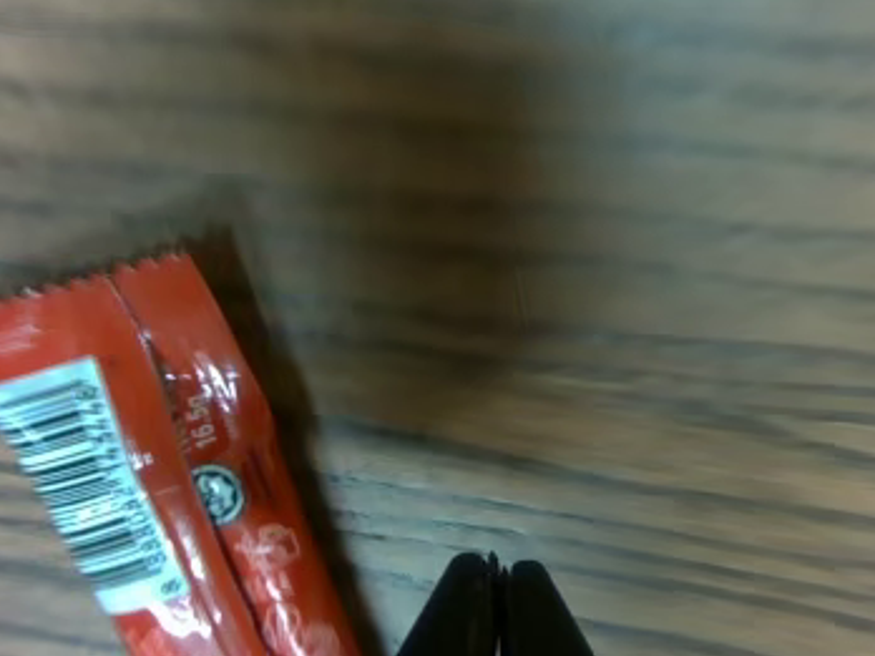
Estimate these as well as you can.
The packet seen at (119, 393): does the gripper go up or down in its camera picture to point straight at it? It's up.
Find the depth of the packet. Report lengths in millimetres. Approximately 93 millimetres.
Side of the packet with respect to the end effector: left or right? Hmm, left.
